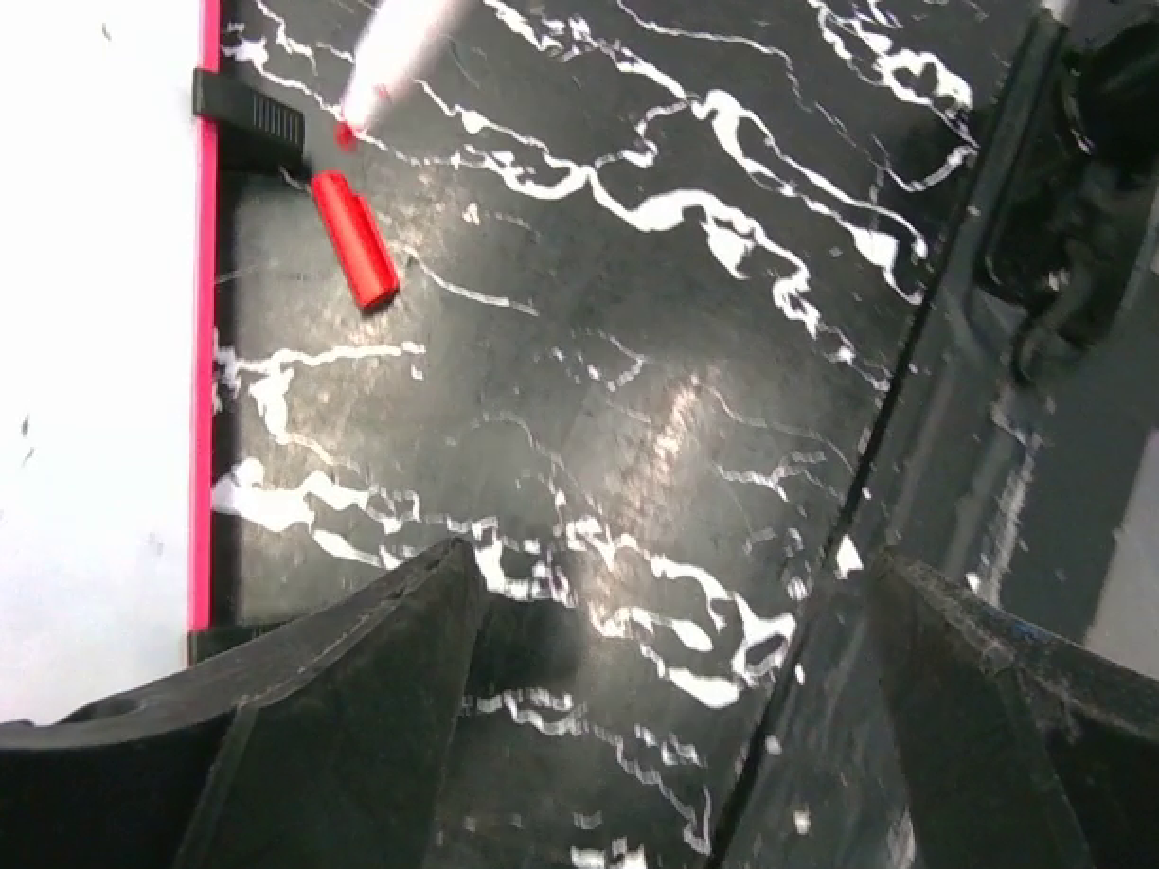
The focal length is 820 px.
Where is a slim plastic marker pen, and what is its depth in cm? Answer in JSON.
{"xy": [398, 48], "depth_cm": 26.8}
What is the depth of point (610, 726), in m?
0.27
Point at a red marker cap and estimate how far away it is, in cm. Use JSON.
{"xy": [347, 218], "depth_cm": 25.1}
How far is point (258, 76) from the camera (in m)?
0.25
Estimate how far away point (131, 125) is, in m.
0.20
